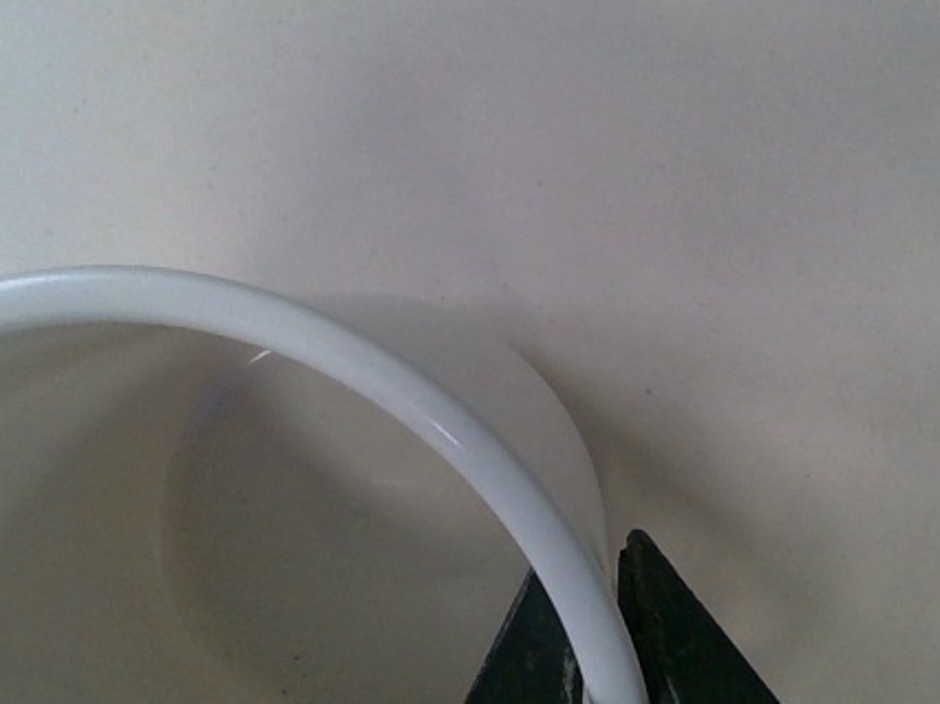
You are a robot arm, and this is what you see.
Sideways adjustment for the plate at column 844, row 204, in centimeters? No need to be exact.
I'd say 5 cm to the right.
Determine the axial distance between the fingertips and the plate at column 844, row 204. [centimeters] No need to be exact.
8 cm or so.
